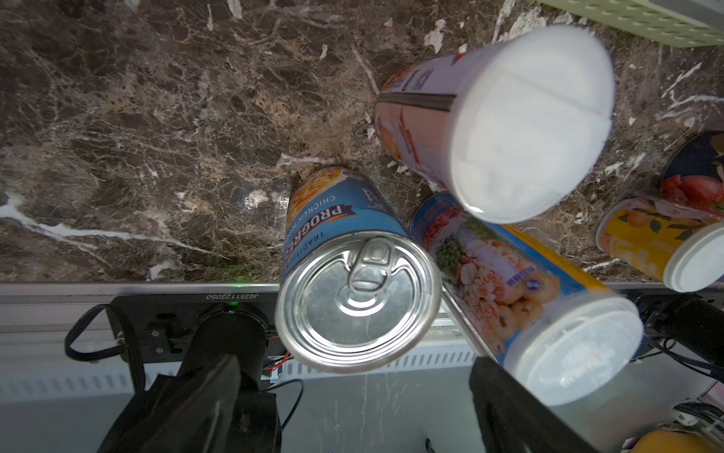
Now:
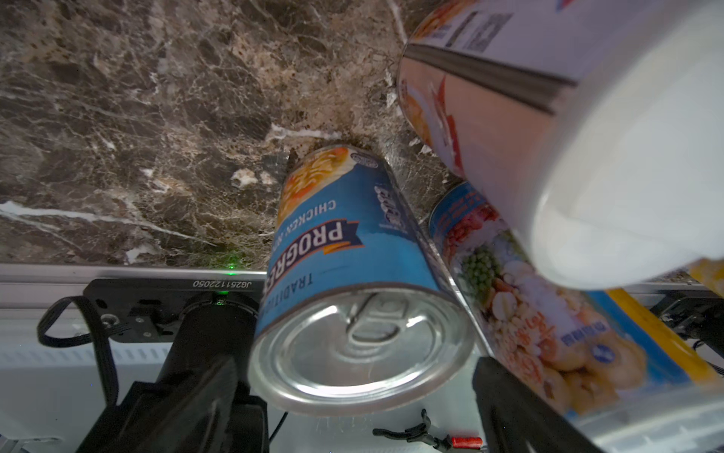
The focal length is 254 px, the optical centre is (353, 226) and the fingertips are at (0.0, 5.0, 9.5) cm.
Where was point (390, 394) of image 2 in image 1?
[387, 351]
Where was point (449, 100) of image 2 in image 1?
[406, 121]
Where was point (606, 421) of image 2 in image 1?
[538, 326]
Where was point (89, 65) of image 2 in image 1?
[150, 114]
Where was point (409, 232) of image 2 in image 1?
[388, 212]
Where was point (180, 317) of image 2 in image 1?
[193, 329]
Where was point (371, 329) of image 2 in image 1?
[366, 277]
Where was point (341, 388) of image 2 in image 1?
[346, 346]
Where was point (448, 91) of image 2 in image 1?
[405, 116]
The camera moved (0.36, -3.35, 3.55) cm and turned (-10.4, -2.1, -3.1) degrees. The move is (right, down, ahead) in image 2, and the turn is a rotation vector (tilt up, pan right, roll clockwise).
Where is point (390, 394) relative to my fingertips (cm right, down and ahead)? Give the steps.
Match in image 1: (387, 351)
Lens distortion: small
With the camera's turn undone = (387, 351) rotated by (10.4, 2.1, 3.1) degrees = (389, 300)
Disparity in y = 300 - 394 = -94 px
Pixels from centre = 300 - 226 = 74 px
Depth = (focal length * move down - pixels from centre * move ahead) / disparity = (254 * (-3.35) - 74 * 3.55) / (-94) = (-850.9 - 262.7) / (-94) = -1113.6 / (-94) = 11.8 cm
Right of the camera: about 1.7 cm
Down from the camera: about 7.3 cm
From the fingertips = (right, down, depth) - fingertips = (1.7, 7.3, 11.8) - (0.0, 5.0, 9.5) = (1.7, 2.3, 2.3) cm
Would closing now pinch that exact spot? no
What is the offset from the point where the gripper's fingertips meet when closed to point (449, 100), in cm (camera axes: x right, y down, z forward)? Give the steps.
Match in image 1: (406, 121)
Lens distortion: small, but non-square pixels can throw off triangulation
Depth by eye: about 8.5 cm
Right of the camera: about 3.2 cm
Down from the camera: about -3.9 cm
From the fingertips = (right, down, depth) - fingertips = (3.2, -3.9, 8.5) - (0.0, 5.0, 9.5) = (3.2, -8.9, -1.0) cm
Would closing now pinch that exact spot? no
